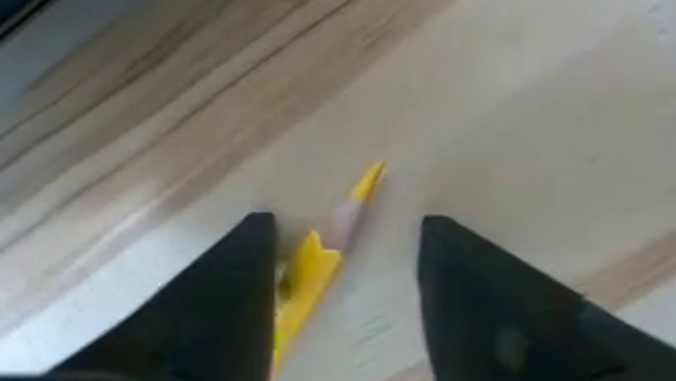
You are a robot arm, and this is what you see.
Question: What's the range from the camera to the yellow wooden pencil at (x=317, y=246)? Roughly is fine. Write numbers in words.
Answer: Eleven centimetres

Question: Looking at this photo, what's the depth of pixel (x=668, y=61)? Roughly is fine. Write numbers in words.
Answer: Ten centimetres

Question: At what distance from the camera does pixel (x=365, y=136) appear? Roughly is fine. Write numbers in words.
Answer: Ten centimetres

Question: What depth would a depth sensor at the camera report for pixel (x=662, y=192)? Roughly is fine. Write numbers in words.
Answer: Eleven centimetres

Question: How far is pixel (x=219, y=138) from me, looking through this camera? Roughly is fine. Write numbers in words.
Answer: Ten centimetres

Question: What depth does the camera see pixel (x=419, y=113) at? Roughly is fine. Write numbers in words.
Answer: Ten centimetres

